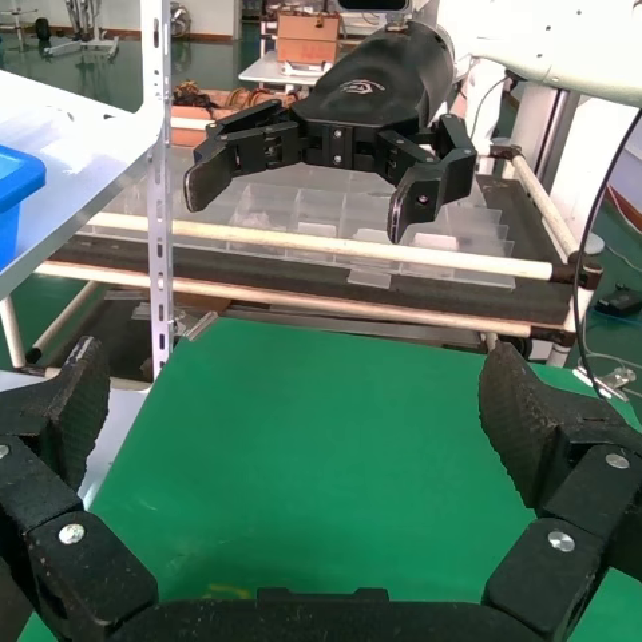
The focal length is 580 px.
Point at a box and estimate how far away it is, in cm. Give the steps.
Location: (305, 32)
Edge pixels: (277, 38), (337, 40)
Size in pixels = sqrt((337 - 277)**2 + (40 - 38)**2) = 60 px
Real size ~ 27.0 cm
Depth = focal length * real size / size in pixels = 580 * 27.0 / 60 = 261.0 cm
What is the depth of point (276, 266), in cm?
104.2
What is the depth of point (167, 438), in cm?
63.9
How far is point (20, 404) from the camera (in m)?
0.122
